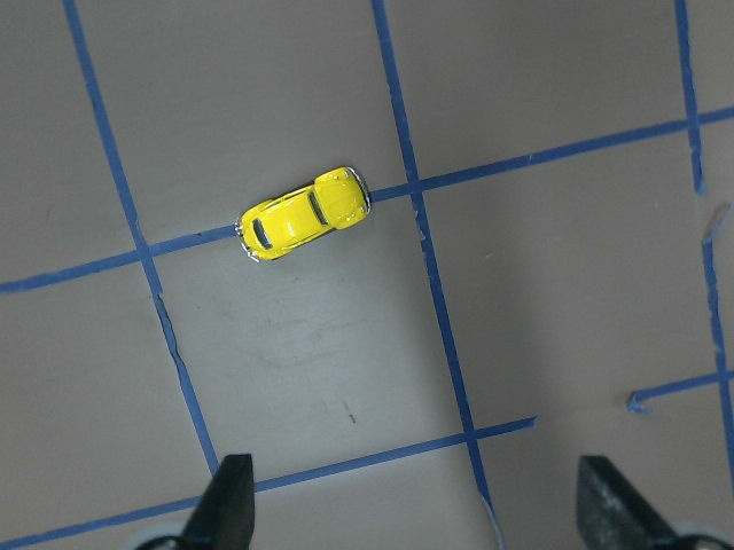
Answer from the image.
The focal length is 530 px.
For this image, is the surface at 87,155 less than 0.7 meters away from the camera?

Yes

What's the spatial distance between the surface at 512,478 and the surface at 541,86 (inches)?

About 13.4 inches

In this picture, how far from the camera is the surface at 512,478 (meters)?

About 0.484 meters

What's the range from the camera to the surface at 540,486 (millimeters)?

About 487 millimeters

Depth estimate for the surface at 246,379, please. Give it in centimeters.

About 44.9 centimeters

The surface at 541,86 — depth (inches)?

About 16.4 inches

